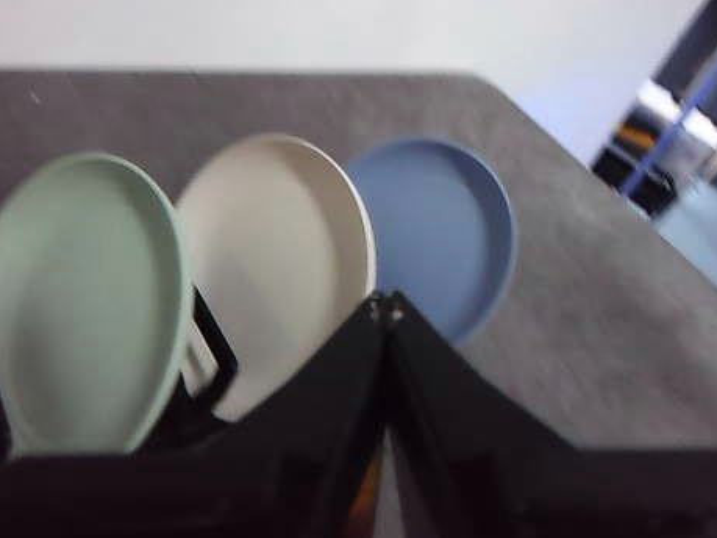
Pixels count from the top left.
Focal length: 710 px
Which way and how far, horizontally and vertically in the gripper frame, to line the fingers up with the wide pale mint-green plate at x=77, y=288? Left 18.9 cm and down 14.8 cm
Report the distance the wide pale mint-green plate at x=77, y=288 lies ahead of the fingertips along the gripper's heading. 27.0 cm
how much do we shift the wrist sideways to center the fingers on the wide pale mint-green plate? Left 18.9 cm
